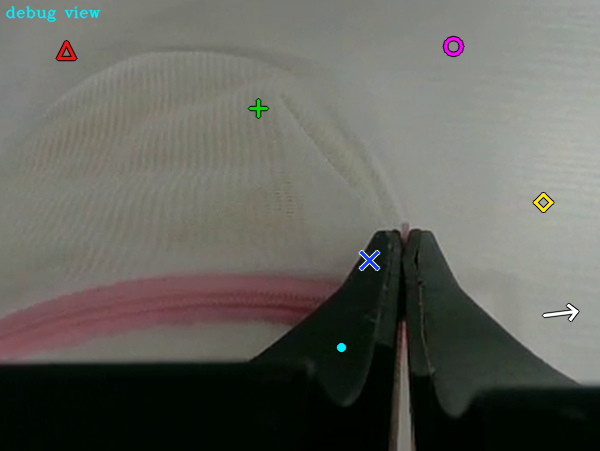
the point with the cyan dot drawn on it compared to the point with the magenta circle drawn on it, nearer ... the point with the cyan dot drawn on it
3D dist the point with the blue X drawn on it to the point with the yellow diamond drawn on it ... 16.3 centimeters
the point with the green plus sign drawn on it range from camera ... 26.3 centimeters
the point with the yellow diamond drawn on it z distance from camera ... 26.0 centimeters
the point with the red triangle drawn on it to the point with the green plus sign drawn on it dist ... 9.4 centimeters
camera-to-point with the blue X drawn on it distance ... 12.1 centimeters
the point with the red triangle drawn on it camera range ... 29.8 centimeters
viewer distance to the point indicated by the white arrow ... 26.5 centimeters
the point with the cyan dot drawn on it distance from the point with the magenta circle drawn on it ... 20.0 centimeters
